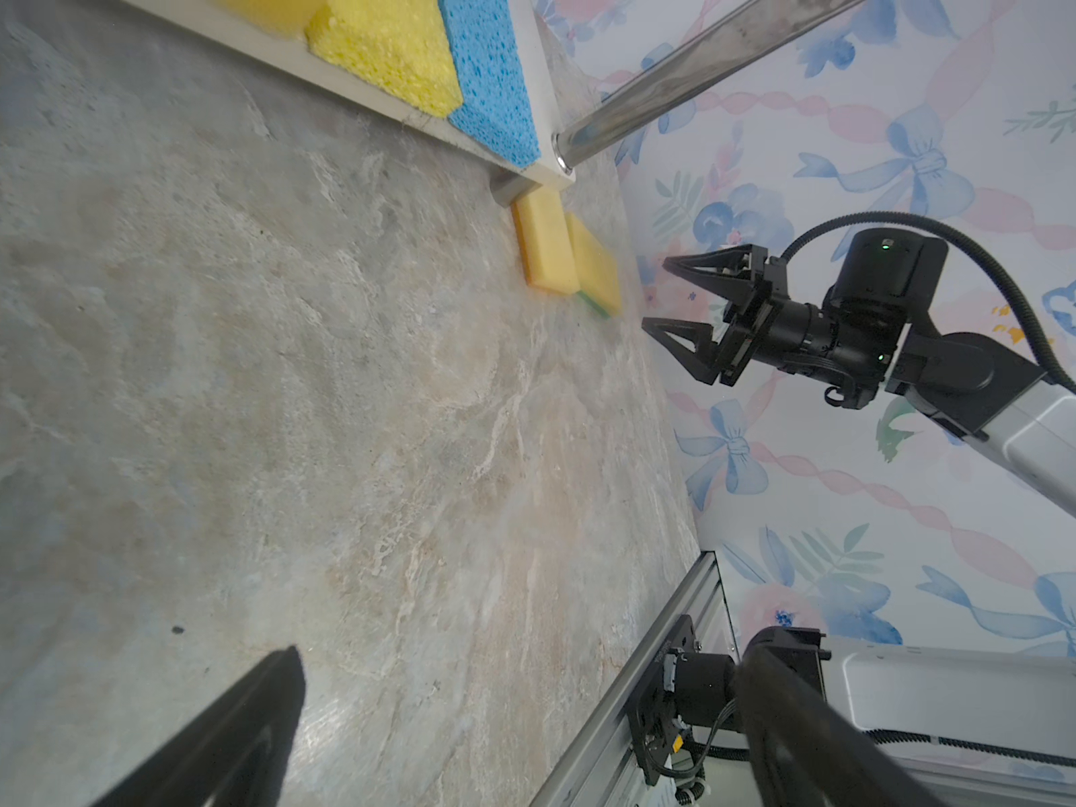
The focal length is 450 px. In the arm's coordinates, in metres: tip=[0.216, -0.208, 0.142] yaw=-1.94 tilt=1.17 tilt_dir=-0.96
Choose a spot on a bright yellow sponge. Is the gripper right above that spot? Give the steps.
Bright yellow sponge: pixel (382, 37)
Where the gripper would land: (226, 654)
Offset right in the picture ≈ -0.027 m (measured in the arm's xy plane; from this camera angle, the point appears right of the landing spot)
Offset up in the picture ≈ 0.215 m
Picture right, in the arm's axes = (cos(yaw), sin(yaw)) = (cos(-1.94), sin(-1.94)) = (-0.361, -0.933)
Picture up, in the arm's axes = (-sin(yaw), cos(yaw)) = (0.933, -0.361)
Move = offset right × picture right + offset up × picture up = -0.027 × (-0.361, -0.933) + 0.215 × (0.933, -0.361) = (0.210, -0.052) m
Target = tip + move = (0.216, -0.208) + (0.210, -0.052) = (0.426, -0.260) m
Distance to move = √(0.210² + (-0.052)²) = 0.216 m
Lined up (within 0.02 m)? 0.216 ≥ 0.02, so no
